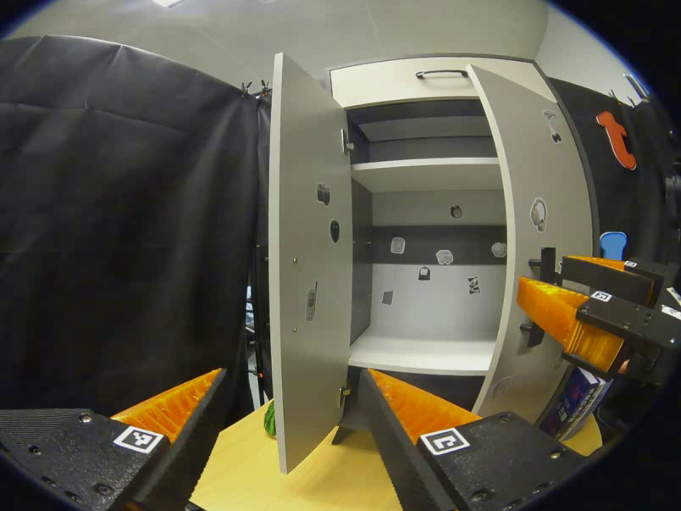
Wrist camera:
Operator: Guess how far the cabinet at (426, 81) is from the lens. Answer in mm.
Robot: about 415mm
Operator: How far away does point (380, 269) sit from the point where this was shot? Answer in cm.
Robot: about 77.2cm
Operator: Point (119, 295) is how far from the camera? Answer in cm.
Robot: about 45.2cm
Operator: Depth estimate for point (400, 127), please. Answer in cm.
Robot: about 62.2cm
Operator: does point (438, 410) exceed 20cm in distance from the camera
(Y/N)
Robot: N
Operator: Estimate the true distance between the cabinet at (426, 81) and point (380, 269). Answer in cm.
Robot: about 56.3cm
